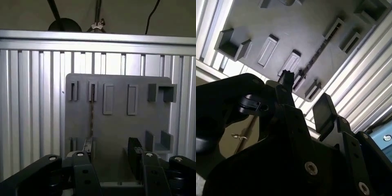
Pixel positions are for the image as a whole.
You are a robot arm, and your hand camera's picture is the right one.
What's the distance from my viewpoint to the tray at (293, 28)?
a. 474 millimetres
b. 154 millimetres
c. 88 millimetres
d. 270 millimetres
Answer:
d. 270 millimetres
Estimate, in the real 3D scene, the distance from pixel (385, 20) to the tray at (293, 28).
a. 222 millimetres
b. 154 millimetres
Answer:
b. 154 millimetres
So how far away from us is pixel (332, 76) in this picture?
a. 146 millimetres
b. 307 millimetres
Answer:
b. 307 millimetres
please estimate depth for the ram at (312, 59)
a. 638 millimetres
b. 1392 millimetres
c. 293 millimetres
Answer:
c. 293 millimetres
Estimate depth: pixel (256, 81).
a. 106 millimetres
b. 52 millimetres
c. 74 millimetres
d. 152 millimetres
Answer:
a. 106 millimetres
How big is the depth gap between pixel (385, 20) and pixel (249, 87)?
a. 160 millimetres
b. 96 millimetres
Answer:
a. 160 millimetres
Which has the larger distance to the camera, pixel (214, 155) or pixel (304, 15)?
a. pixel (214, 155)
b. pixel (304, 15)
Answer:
b. pixel (304, 15)
